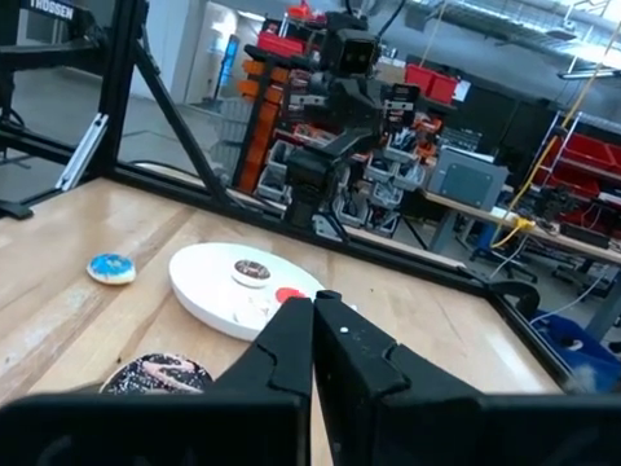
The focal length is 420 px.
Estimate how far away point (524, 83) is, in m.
4.029
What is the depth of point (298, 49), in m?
2.339
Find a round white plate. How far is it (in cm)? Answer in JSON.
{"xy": [229, 299], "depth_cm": 46.0}
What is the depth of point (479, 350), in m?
0.539
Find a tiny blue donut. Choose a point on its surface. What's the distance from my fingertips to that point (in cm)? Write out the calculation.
Where the fingertips would meet: at (310, 307), depth ≈ 10.9 cm
Tiny blue donut: at (110, 269), depth ≈ 44.2 cm
Forward = object depth - fingertip depth = 44.2 - 10.9 = 33.3 cm
Right of the fingertips ≈ -18.0 cm
Down from the fingertips ≈ 1.8 cm
Straight-line distance = sqrt(forward^2 + right^2 + down^2) = sqrt(33.3^2 + (-18.0)^2 + 1.8^2) = 37.9 cm
